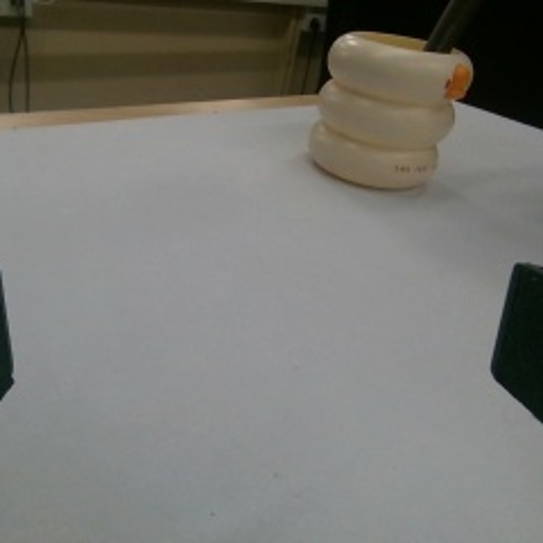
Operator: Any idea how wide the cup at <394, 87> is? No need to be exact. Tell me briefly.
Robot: The breadth of the cup at <394, 87> is about 98 millimeters.
